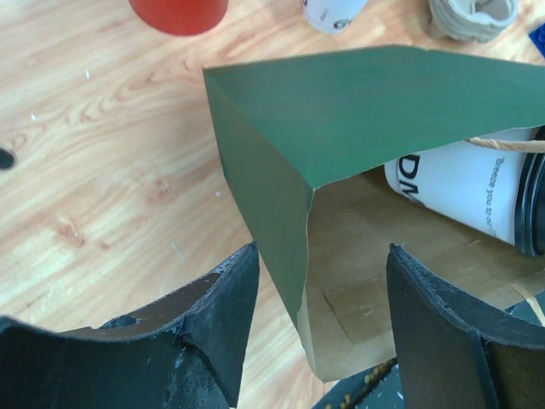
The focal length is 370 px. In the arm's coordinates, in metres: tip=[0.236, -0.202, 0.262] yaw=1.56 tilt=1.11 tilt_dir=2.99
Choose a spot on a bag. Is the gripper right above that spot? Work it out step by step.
Bag: at (312, 144)
Going straight down, the gripper lands at: (258, 270)
Error right in the picture ~ -0.006 m (measured parallel to the ground, though from here the point appears right of the landing spot)
Error up in the picture ~ 0.042 m
Picture right, in the arm's axes = (cos(yaw), sin(yaw)) = (cos(1.56), sin(1.56)) = (0.011, 1.000)
Picture up, in the arm's axes = (-sin(yaw), cos(yaw)) = (-1.000, 0.011)
Move = error right * picture right + error up * picture up = -0.006 * (0.011, 1.000) + 0.042 * (-1.000, 0.011) = (-0.042, -0.006) m
Target = tip + move = (0.236, -0.202) + (-0.042, -0.006) = (0.194, -0.208) m
Distance to move = sqrt((-0.042)**2 + (-0.006)**2) = 0.042 m
Lined up (within 0.02 m)? 0.042 >= 0.02, so no
